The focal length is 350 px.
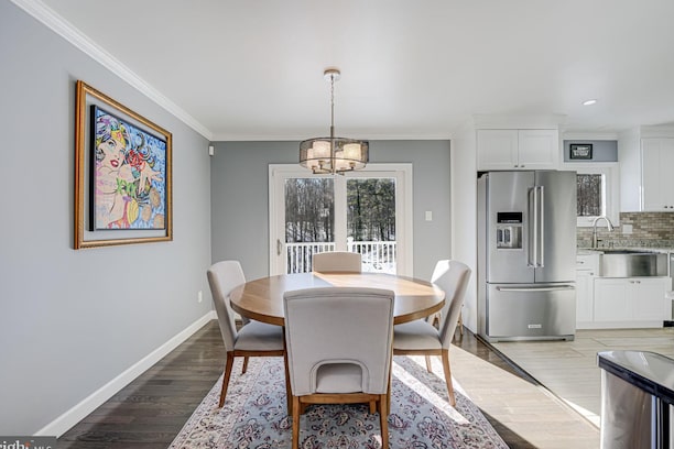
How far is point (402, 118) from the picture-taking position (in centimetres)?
375

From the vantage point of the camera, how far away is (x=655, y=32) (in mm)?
2095

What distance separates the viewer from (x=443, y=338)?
2.22 m

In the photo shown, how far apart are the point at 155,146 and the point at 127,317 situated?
142 centimetres

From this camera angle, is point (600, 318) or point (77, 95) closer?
point (77, 95)

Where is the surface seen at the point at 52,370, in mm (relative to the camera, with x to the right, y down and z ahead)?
(-1554, 796, 1873)

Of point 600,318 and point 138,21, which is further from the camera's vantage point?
point 600,318

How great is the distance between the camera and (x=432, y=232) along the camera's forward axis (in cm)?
439

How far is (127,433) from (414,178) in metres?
3.70

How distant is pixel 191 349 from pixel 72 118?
221 centimetres

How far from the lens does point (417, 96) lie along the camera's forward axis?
3121 millimetres

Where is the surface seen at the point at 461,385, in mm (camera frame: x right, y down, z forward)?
(918, 1186, 2563)

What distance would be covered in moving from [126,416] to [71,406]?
1.00 feet

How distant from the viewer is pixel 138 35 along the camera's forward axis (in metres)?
2.09

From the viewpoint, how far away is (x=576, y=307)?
3823 millimetres

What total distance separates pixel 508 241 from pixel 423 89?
5.87ft

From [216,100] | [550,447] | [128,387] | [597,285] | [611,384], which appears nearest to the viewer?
[611,384]

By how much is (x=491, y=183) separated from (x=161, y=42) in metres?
3.09

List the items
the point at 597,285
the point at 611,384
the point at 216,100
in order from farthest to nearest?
the point at 597,285 → the point at 216,100 → the point at 611,384

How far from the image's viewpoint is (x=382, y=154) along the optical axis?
439cm

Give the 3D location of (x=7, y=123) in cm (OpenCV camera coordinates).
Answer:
(-156, -48, 162)

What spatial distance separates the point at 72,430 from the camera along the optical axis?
197cm

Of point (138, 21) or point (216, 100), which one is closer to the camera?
point (138, 21)
